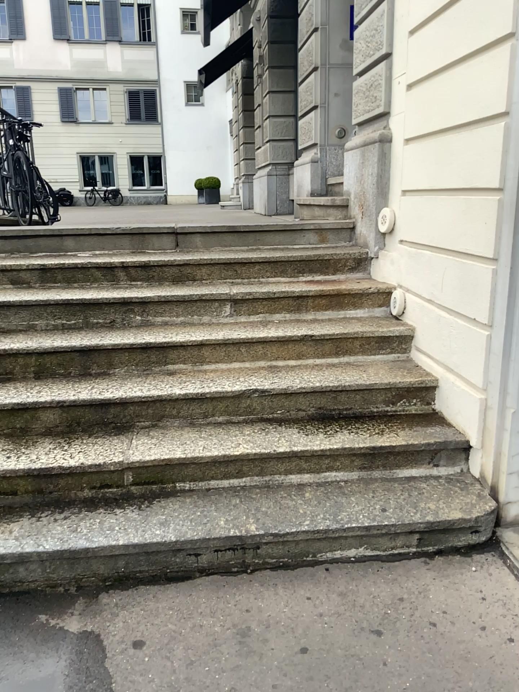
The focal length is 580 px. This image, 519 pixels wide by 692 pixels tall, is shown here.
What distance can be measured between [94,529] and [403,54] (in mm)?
2922

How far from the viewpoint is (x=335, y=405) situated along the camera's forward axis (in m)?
2.79

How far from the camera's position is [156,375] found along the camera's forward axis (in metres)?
2.86

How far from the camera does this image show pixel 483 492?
2428 mm

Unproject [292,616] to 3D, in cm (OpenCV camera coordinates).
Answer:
(11, 94, 196)

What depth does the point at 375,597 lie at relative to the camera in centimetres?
203

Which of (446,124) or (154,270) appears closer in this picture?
(446,124)

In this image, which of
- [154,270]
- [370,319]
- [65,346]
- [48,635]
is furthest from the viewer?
[154,270]

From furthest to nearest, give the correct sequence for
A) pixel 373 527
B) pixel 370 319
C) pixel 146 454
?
pixel 370 319, pixel 146 454, pixel 373 527

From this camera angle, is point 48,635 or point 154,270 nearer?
point 48,635

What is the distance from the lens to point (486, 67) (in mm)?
2318

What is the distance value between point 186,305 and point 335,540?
161 cm

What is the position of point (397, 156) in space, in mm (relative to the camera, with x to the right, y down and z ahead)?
(795, -1039, 3291)

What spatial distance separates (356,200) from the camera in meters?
3.99

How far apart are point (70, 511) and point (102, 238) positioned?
1967 millimetres

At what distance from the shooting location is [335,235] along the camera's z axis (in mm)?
4109

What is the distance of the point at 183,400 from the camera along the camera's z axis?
109 inches

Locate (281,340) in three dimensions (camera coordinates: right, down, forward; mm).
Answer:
(125, 12, 3164)

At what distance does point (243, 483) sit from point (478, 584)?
98cm

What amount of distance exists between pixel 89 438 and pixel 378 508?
4.29 ft

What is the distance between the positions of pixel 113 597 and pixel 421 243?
2189 mm

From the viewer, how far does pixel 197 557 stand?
2.18 meters

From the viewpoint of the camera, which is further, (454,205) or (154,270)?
(154,270)
